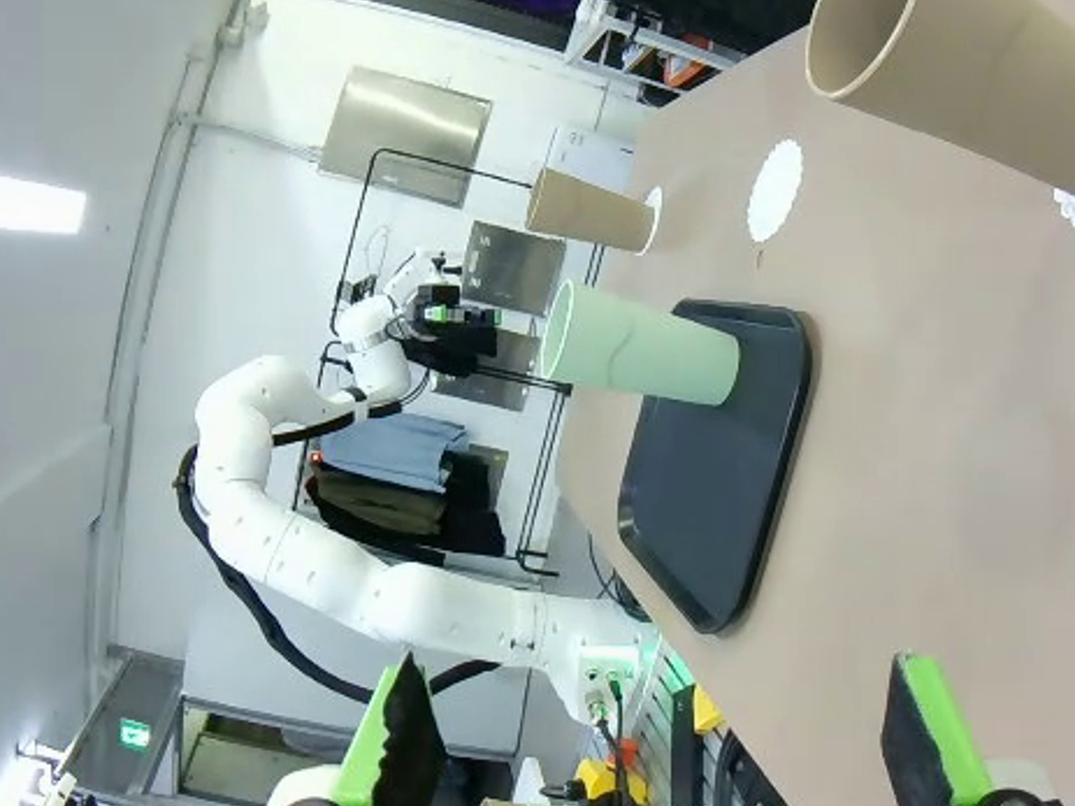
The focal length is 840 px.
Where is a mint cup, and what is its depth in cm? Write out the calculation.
Location: (616, 342)
Opposite edges: (548, 328), (735, 374)
Apparent size = sqrt((735 - 548)^2 + (374 - 328)^2) = 193 px
True size ≈ 16.6 cm
Distance from the camera = focal length * true size / apparent size = 840 * 16.6 / 193 = 72.2 cm
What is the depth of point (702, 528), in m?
0.724
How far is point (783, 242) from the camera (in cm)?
68.8
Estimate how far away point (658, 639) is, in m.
1.122
